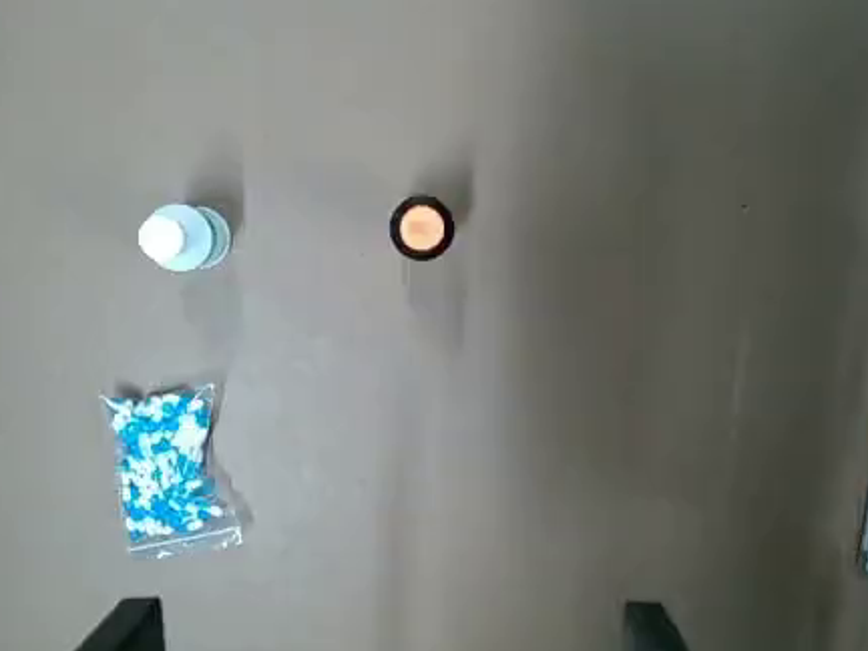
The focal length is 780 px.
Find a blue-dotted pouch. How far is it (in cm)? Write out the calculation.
Pixel: (175, 505)
Opposite edges: (118, 479), (207, 464)
Size in the image = sqrt((207 - 118)^2 + (479 - 464)^2) = 90 px
Real size ≈ 7.2 cm
Distance = focal length * real size / size in the image = 780 * 7.2 / 90 = 62.4 cm
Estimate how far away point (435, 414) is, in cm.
62.6
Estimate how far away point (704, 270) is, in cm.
61.5
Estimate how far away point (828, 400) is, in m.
0.64
